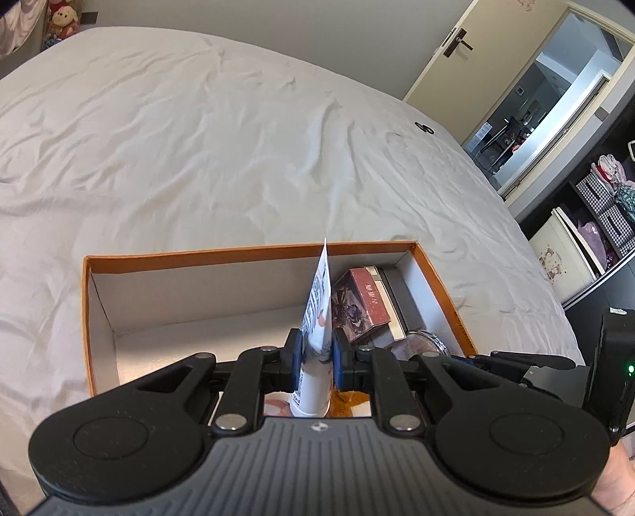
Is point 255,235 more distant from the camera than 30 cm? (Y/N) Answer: Y
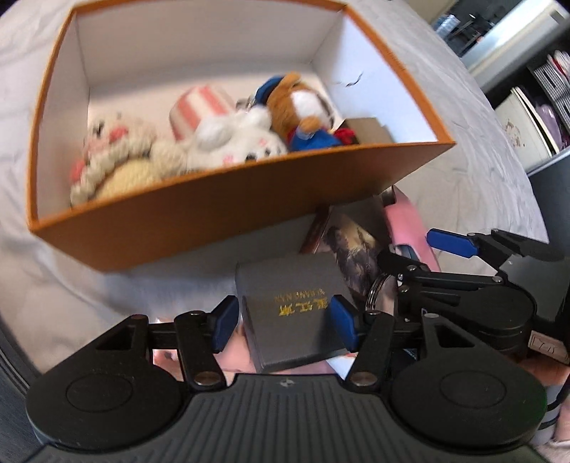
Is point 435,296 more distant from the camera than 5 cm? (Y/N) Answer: Y
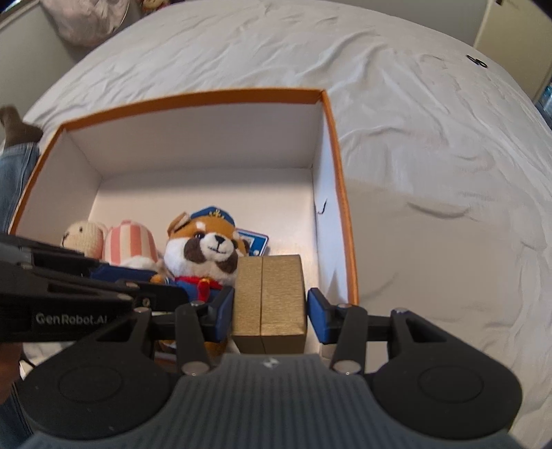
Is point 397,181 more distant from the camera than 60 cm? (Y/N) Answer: N
